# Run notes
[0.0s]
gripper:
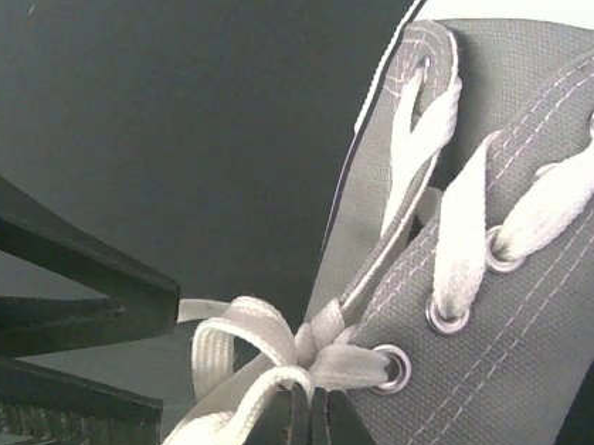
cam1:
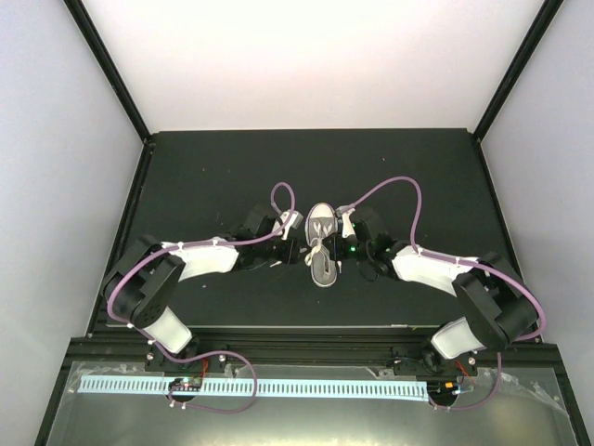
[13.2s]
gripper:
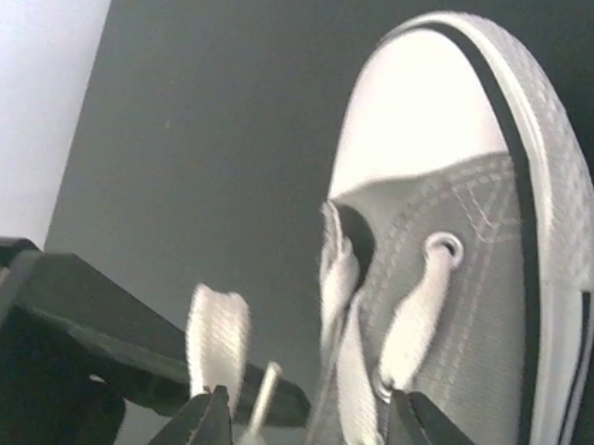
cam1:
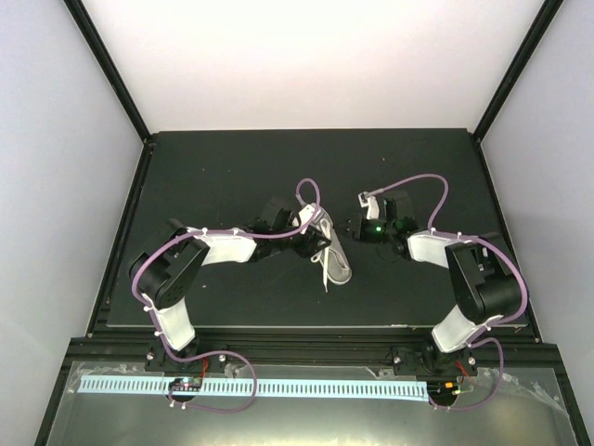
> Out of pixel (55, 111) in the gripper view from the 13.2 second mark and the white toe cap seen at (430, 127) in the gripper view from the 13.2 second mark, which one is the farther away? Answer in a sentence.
Pixel (55, 111) in the gripper view from the 13.2 second mark is the farther one.
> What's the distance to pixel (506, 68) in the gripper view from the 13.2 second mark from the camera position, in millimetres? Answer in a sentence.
It's roughly 133 millimeters from the lens.
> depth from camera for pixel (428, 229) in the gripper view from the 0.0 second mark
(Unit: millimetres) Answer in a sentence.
The depth is 110 millimeters.
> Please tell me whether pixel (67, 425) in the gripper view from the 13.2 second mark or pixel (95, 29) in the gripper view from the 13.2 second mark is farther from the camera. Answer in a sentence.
The farther one is pixel (95, 29) in the gripper view from the 13.2 second mark.
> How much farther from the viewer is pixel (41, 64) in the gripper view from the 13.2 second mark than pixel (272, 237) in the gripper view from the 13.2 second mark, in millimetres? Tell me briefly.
Close to 388 millimeters.
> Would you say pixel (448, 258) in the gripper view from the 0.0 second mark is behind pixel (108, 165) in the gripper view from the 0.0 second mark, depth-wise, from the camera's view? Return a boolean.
False
